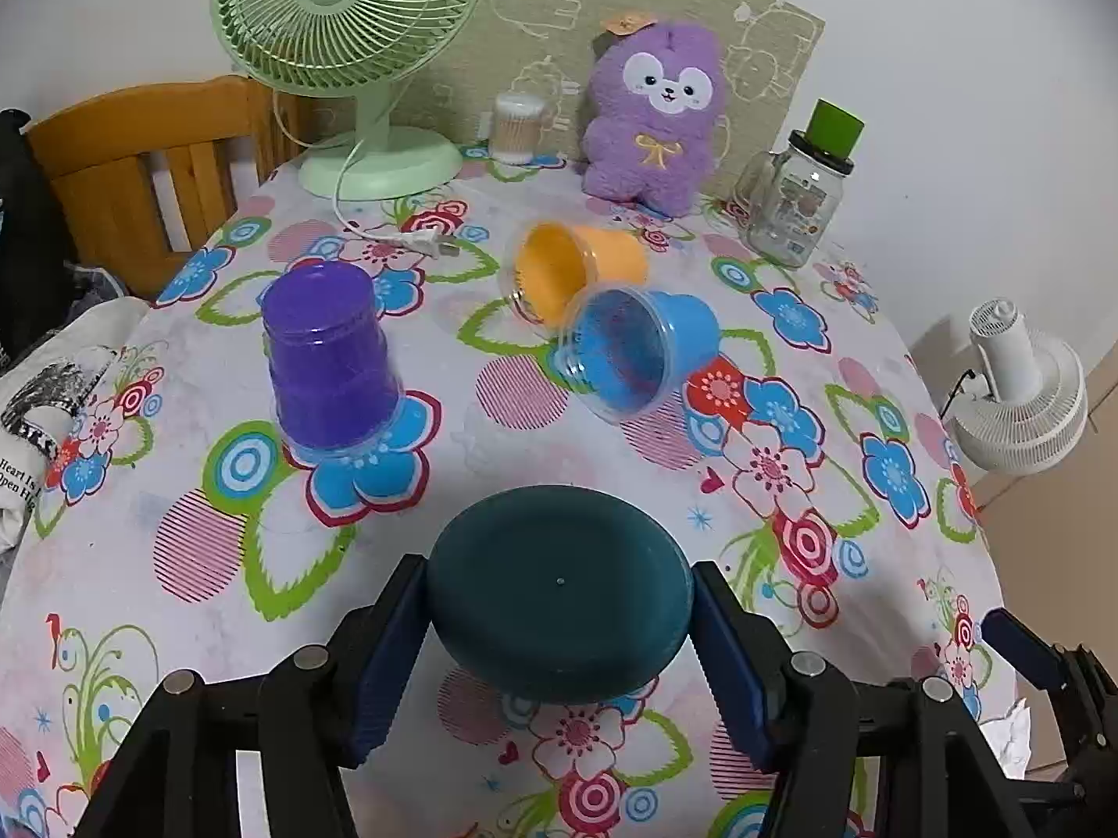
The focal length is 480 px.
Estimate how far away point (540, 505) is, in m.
0.119
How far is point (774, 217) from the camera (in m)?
0.422
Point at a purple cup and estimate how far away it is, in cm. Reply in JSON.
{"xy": [335, 383], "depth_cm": 20.2}
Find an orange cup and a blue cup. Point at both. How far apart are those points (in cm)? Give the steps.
Orange cup: at (560, 259), depth ≈ 30.8 cm
Blue cup: at (630, 344), depth ≈ 29.6 cm
Difference across the image ≈ 7.5 cm
Depth difference = 30.8 - 29.6 = 1.2 cm
Distance = √(difference across the image² + depth difference²) = √(7.5² + 1.2²) = 7.6 cm
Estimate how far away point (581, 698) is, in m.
0.094
